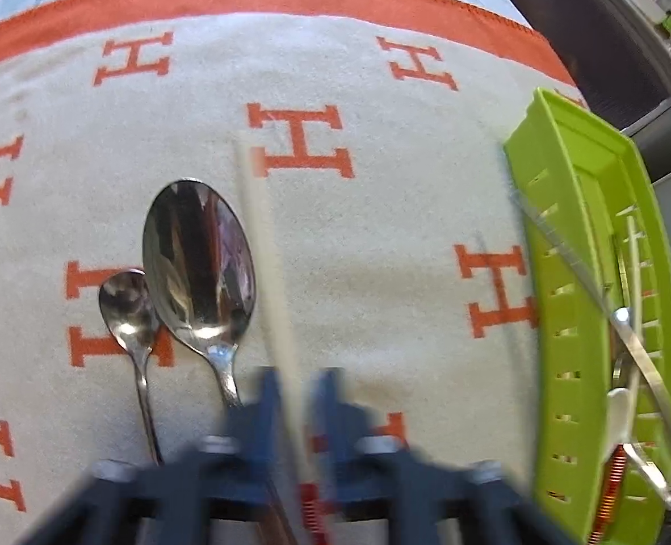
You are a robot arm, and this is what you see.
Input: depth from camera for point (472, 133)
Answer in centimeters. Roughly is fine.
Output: ~18 centimeters.
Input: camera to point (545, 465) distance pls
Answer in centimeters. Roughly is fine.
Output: ~13 centimeters.
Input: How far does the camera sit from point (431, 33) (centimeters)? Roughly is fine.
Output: ~21 centimeters.
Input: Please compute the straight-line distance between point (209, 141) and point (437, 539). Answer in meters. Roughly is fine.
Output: ~0.16 meters.
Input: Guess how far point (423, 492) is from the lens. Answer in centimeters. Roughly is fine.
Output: ~6 centimeters.
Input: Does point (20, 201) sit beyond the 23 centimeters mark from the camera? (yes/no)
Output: No.
